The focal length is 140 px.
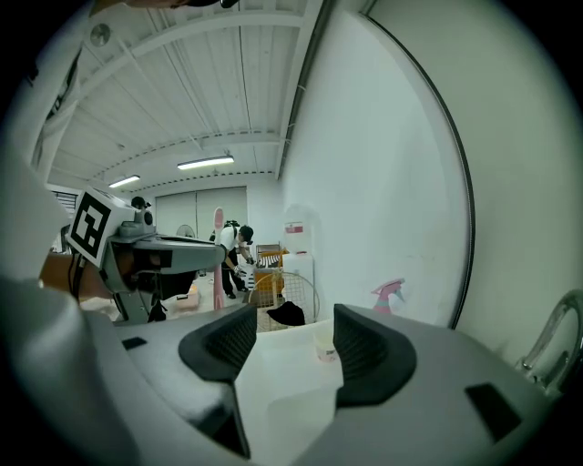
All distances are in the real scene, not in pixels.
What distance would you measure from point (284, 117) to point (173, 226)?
4.170 meters

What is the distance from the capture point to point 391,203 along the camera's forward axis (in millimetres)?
413

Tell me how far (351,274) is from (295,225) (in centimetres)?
75.3

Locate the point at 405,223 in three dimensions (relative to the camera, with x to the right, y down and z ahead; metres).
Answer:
(0.355, -0.040, 0.359)

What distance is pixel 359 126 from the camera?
1.669 ft

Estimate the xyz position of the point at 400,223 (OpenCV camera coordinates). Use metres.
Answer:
(0.352, -0.042, 0.382)

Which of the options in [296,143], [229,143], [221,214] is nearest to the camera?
[221,214]

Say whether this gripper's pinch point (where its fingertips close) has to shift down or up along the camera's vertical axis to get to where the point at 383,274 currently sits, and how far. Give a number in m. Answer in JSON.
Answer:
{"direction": "down", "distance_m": 0.094}

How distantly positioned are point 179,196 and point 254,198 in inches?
91.81

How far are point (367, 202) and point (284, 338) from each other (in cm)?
61.2

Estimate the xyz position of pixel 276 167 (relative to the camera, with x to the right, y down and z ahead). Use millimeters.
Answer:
(-410, -1744, 3231)

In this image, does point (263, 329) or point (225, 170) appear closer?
point (263, 329)

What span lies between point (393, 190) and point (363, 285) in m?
0.426

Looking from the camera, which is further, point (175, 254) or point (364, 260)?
point (364, 260)

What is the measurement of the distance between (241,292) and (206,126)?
10.168ft

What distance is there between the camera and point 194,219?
3536mm

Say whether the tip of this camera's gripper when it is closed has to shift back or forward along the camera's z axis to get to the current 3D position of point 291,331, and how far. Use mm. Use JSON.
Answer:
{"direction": "forward", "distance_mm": 311}

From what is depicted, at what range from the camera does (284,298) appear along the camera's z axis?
1.340 m

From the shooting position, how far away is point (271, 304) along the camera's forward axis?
1.310 m

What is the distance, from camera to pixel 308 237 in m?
1.352

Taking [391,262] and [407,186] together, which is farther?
[391,262]

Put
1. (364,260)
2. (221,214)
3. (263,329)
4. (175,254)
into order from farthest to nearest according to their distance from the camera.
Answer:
(263,329) > (364,260) > (221,214) > (175,254)

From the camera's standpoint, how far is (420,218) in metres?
0.307

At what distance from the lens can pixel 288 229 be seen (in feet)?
4.423

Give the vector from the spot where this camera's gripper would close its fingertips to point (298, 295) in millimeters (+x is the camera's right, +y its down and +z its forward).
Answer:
(64, 551, 1226)

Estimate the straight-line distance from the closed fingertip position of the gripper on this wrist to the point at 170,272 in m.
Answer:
0.124

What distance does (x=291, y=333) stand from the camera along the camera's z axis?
41.0cm
